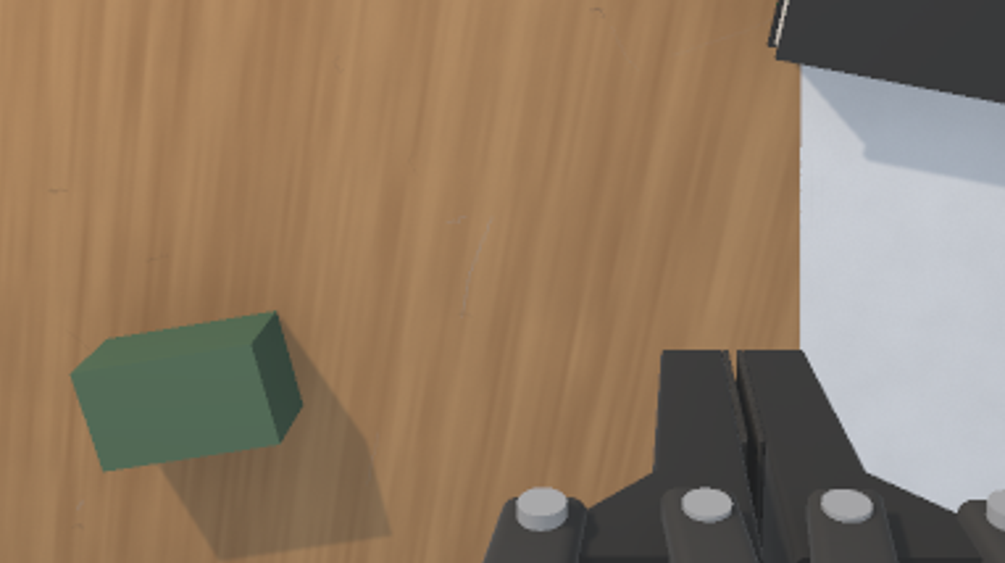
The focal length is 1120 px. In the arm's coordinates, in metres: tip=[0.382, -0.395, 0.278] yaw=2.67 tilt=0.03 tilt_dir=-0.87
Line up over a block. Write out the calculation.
Block: pixel (188, 393)
Spot straight below the gripper: (679, 76)
Gap right in the image: about -0.149 m
Gap up in the image: about -0.095 m
Image right, in the arm's axes = (cos(yaw), sin(yaw)) = (cos(2.67), sin(2.67)) = (-0.891, 0.454)
Image up, in the arm's axes = (-sin(yaw), cos(yaw)) = (-0.454, -0.891)
Move = gap right * image right + gap up * image up = -0.149 * (-0.891, 0.454) + (-0.095) * (-0.454, -0.891) = (0.176, 0.017) m
Goal = tip + move = (0.382, -0.395) + (0.176, 0.017) = (0.558, -0.378) m
Length of the move = sqrt(0.176^2 + 0.017^2) = 0.177 m
Lined up before the move (within 0.02 m)? 0.177 >= 0.02, so no
